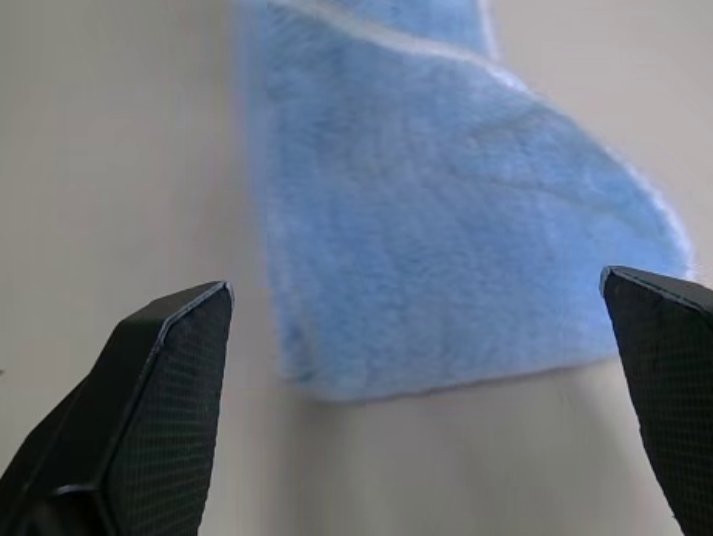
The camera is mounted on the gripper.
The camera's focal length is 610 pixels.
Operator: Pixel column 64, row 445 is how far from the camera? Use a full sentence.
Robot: The picture puts pixel column 64, row 445 at a depth of 6.0 cm.
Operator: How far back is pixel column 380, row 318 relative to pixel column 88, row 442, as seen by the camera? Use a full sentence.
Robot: Along the optical axis, pixel column 380, row 318 is offset behind pixel column 88, row 442 by 9.4 cm.
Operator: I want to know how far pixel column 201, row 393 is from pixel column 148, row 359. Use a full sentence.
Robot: As the crow flies, pixel column 201, row 393 to pixel column 148, row 359 is 1.6 cm.
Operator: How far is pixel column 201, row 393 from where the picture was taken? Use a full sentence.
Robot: The camera sees pixel column 201, row 393 at a depth of 8.4 cm.
